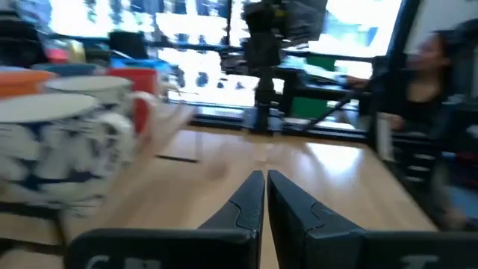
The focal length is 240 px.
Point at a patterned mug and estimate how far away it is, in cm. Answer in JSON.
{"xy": [65, 138], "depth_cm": 18.8}
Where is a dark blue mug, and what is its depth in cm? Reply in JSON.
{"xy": [65, 69], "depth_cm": 38.6}
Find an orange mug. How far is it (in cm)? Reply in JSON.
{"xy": [20, 82], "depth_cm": 27.3}
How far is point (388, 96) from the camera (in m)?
0.742
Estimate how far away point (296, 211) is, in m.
0.068
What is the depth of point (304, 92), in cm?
127.8
